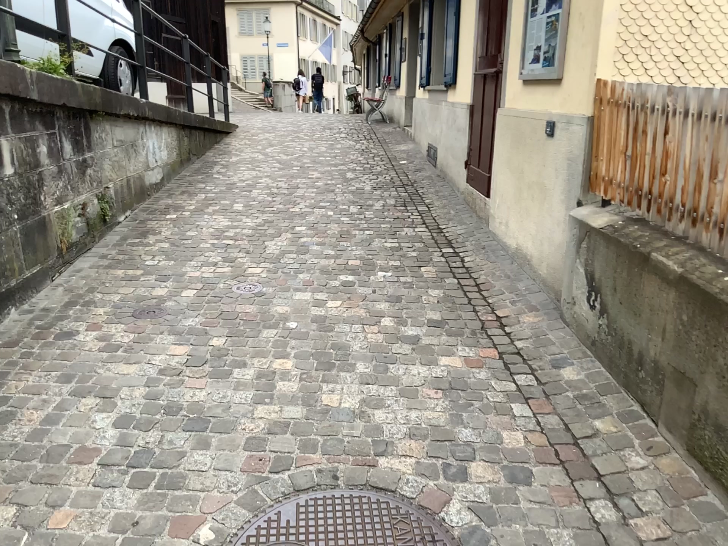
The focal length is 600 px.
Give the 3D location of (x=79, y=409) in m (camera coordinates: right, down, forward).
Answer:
(-1.12, 0.55, 2.44)

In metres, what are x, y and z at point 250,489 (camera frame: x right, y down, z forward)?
(-0.36, 0.73, 2.04)

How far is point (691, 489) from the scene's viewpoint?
205 centimetres

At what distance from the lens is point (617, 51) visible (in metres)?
2.87

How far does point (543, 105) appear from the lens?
12.0 feet

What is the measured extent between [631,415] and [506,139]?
248 centimetres

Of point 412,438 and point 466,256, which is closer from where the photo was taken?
point 412,438

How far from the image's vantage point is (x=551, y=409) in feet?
8.34

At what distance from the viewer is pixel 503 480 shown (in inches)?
83.7

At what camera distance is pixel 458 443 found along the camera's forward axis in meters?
2.32

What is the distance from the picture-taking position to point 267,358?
2.91 metres

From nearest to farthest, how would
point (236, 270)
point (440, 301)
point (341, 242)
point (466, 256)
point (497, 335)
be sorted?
1. point (497, 335)
2. point (440, 301)
3. point (236, 270)
4. point (466, 256)
5. point (341, 242)

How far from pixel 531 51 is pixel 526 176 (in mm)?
807

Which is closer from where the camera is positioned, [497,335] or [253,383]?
[253,383]

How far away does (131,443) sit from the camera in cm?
225

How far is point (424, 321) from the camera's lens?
338 cm

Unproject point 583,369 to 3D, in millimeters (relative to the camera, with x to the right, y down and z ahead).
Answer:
(1044, 447, 2803)

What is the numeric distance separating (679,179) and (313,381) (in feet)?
5.60

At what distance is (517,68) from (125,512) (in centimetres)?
360

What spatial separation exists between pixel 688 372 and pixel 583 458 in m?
0.48

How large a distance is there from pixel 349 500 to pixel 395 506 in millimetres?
151

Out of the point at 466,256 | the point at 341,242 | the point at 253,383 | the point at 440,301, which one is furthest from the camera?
the point at 341,242

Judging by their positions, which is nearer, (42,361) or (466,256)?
(42,361)
